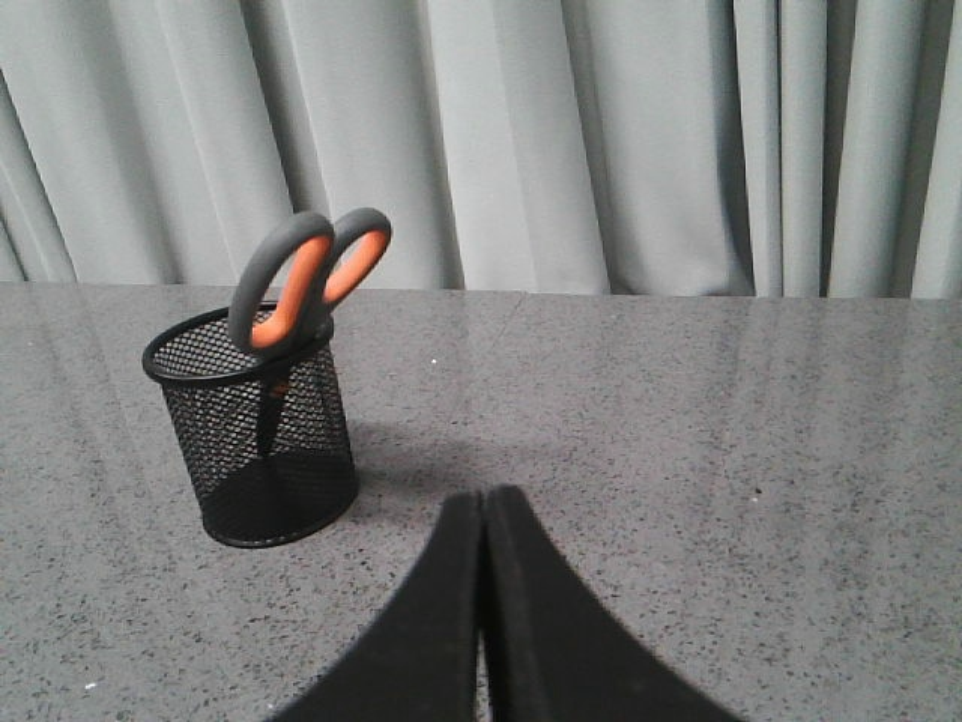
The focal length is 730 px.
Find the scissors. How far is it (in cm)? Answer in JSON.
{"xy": [316, 286], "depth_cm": 30.4}
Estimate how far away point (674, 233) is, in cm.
63.0
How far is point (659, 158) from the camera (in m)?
0.606
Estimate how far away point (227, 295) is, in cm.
70.1
